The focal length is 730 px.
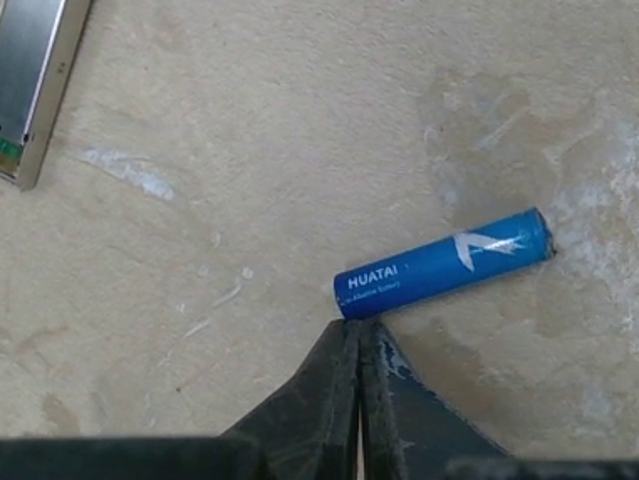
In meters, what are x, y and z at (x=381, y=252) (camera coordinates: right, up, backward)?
(0.013, -0.002, -0.150)

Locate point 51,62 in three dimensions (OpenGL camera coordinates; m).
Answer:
(-0.055, 0.037, -0.152)

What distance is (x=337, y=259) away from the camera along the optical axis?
15.2 centimetres

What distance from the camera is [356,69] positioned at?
0.144 meters

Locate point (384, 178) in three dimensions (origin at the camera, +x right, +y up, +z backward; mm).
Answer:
(13, 12, -147)

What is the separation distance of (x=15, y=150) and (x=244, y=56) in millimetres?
54

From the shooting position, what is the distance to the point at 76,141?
0.163 meters

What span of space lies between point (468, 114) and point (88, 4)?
3.26 inches

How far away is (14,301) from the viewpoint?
17.5 cm

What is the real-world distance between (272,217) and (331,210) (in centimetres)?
1.3

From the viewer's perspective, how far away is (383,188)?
5.79 inches

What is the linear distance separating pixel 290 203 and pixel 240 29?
0.037 metres

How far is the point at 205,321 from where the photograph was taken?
0.535 ft

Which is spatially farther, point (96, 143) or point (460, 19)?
point (96, 143)

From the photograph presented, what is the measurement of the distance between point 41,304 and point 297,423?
104mm

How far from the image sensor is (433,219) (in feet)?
0.478

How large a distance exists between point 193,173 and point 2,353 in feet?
0.219

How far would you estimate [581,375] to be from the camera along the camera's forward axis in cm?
14.4

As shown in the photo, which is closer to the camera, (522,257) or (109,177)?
(522,257)

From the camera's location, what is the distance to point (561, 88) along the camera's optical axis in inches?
5.30
